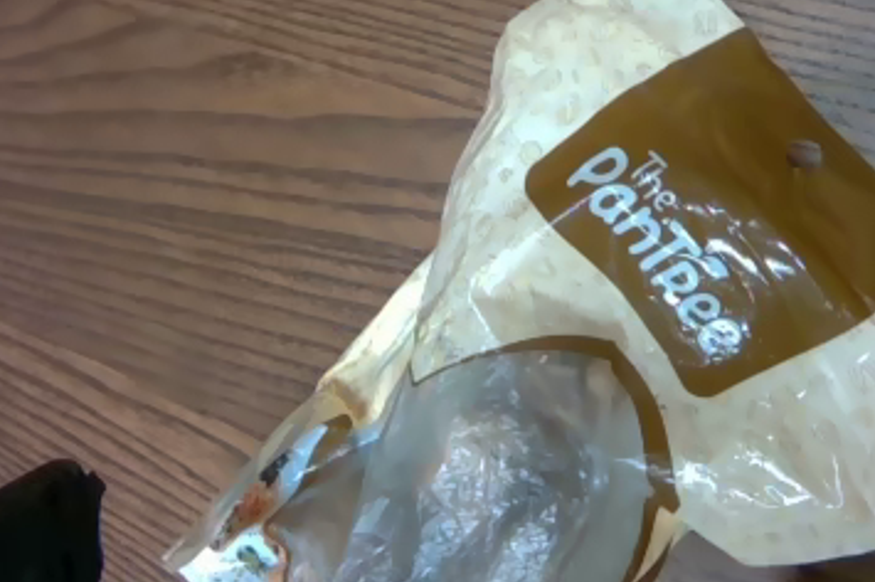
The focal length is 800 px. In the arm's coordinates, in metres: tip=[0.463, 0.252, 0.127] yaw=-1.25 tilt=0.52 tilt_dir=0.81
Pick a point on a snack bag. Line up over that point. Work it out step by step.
Snack bag: at (691, 348)
Where the gripper would land: (625, 382)
Error right in the image ≈ 0.014 m
Error up in the image ≈ 0.008 m
Image right, in the arm's axes = (cos(yaw), sin(yaw)) = (cos(-1.25), sin(-1.25)) = (0.315, -0.949)
Image up, in the arm's axes = (-sin(yaw), cos(yaw)) = (0.949, 0.315)
Move = error right * image right + error up * image up = 0.014 * (0.315, -0.949) + 0.008 * (0.949, 0.315) = (0.012, -0.011) m
Target = tip + move = (0.463, 0.252) + (0.012, -0.011) = (0.475, 0.241) m
Length of the move = sqrt(0.012^2 + (-0.011)^2) = 0.016 m
Lined up before moving (within 0.02 m)? 0.016 < 0.02, so yes
